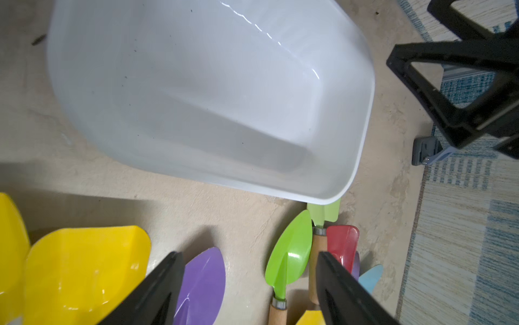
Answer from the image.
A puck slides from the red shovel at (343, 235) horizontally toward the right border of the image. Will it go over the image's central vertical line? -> no
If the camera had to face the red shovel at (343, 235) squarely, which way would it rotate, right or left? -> right
